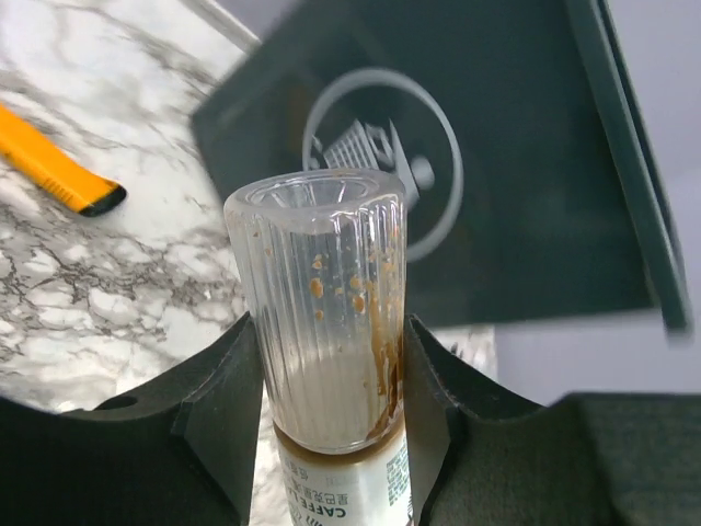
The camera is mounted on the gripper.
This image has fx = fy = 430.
Query: What's the depth of the surface at [185, 21] in this frame? Report lengths in centimeters.
Result: Estimated at 45.4 cm.
Query: What's the depth of the surface at [571, 226] in this frame? Report lengths in centimeters.
Result: Estimated at 24.3 cm.
Query: What's the depth of the surface at [228, 289] in this frame? Report lengths in centimeters.
Result: Estimated at 41.7 cm.
